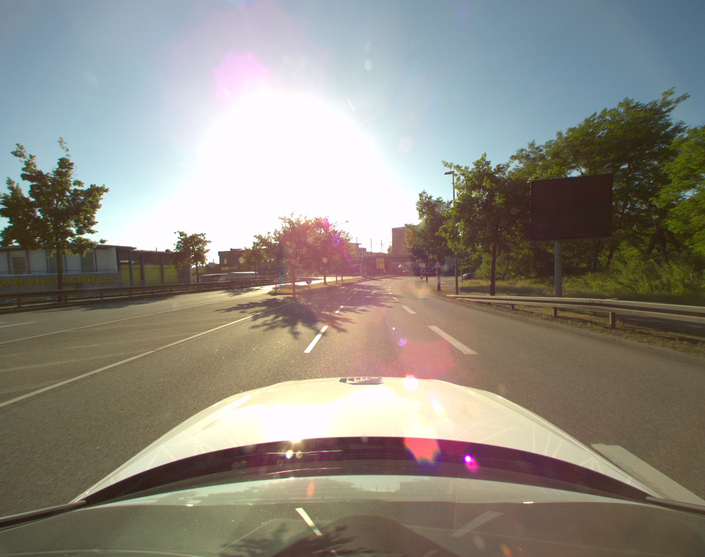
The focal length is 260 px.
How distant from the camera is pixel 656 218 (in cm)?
1811

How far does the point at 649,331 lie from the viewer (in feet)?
20.3

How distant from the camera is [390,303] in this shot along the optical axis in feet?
49.6

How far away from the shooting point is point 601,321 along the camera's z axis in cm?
765

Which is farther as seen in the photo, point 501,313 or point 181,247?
point 181,247

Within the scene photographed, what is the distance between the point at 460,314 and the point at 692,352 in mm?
6298

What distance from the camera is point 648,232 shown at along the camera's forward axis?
2116 cm

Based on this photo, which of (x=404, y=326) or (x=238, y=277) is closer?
(x=404, y=326)

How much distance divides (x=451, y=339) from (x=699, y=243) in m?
14.3

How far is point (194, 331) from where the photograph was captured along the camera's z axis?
7.56m

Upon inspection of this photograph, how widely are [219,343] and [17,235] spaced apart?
1609cm

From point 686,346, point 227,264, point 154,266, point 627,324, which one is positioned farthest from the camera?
point 227,264

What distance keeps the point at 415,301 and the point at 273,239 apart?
46.0ft

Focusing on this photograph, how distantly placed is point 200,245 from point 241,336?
2525cm

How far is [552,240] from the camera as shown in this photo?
950cm

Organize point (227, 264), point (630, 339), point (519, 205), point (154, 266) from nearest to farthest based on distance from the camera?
point (630, 339) → point (519, 205) → point (154, 266) → point (227, 264)

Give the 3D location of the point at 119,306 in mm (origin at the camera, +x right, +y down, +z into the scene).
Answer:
(-12763, 1570, 14151)

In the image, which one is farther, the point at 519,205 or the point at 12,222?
the point at 12,222

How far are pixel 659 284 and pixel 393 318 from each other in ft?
47.9

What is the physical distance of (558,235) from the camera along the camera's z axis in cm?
923

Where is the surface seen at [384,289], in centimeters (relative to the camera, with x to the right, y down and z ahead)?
(309, 143, 3041)

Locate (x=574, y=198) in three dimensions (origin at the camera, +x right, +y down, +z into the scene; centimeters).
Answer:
(745, -268, 907)

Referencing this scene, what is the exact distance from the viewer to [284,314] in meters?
10.9
